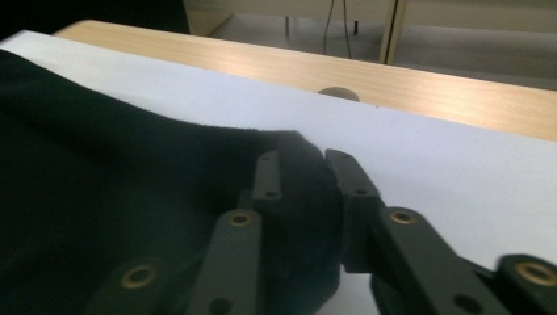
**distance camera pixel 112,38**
47.7 centimetres

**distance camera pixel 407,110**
28.2 centimetres

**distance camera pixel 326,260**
8.8 centimetres

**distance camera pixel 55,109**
22.0 centimetres

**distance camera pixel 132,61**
37.2 centimetres

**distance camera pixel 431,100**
28.9 centimetres

